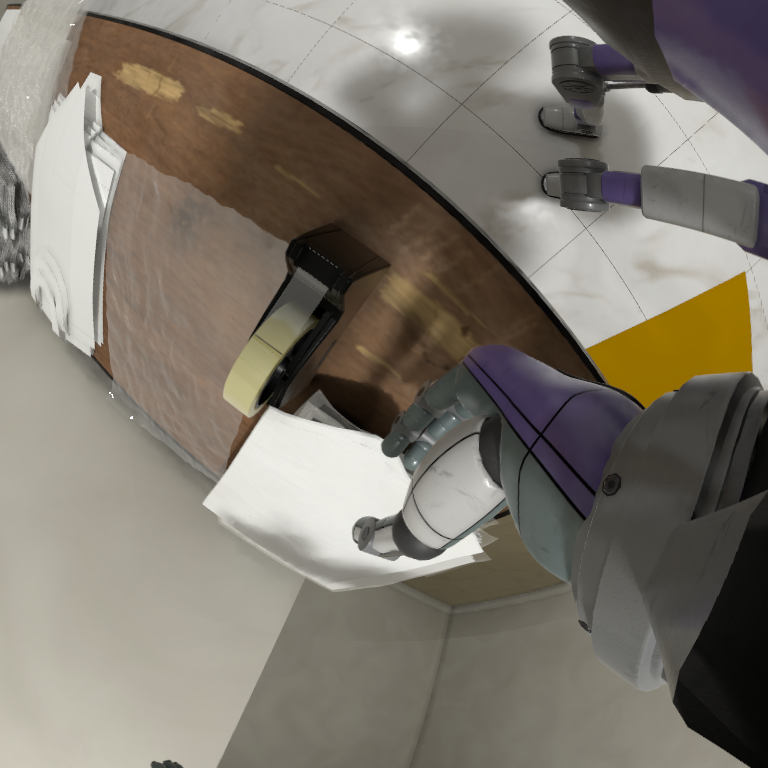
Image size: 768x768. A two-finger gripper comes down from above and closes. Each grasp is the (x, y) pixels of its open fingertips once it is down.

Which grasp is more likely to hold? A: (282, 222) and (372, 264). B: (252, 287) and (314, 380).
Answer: B

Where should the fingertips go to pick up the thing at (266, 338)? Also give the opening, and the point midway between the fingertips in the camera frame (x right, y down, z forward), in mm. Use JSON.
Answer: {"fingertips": [[243, 311], [310, 371]], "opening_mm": 63, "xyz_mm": [-73, -29, 212]}

